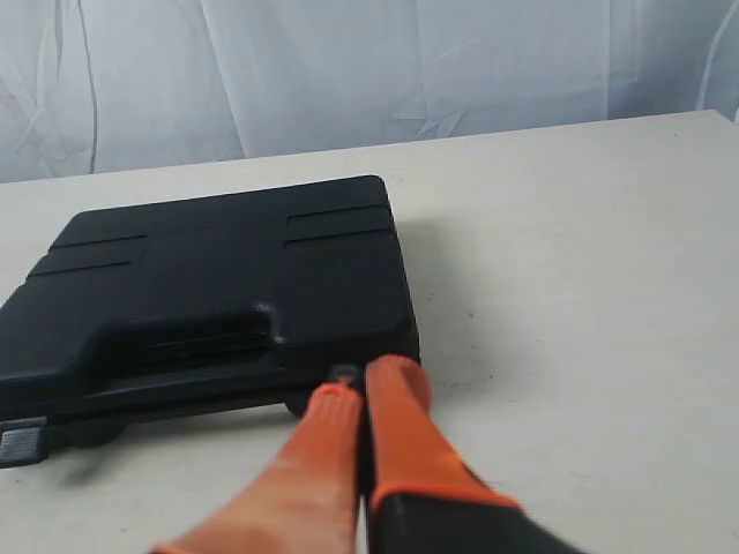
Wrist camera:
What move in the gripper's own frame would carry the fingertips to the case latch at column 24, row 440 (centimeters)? Left by 19.4 centimeters, then down by 14.3 centimeters, then forward by 17.1 centimeters.
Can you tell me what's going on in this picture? A closed black plastic case lies on a pale tabletop in front of a bluish-grey sheet, with the orange fingers of a gripper reaching in from the bottom.
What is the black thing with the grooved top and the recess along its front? It is a hard plastic carrying case.
